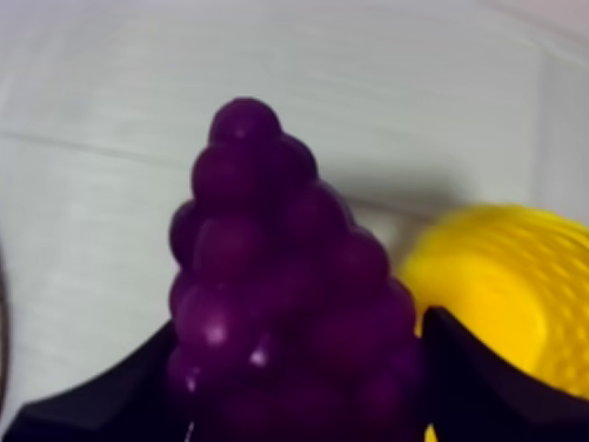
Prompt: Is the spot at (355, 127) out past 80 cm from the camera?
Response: no

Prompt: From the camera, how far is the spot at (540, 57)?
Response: 33.4 cm

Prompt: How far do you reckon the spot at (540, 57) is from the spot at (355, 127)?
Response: 18.2 cm

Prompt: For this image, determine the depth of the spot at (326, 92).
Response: 32.8 cm

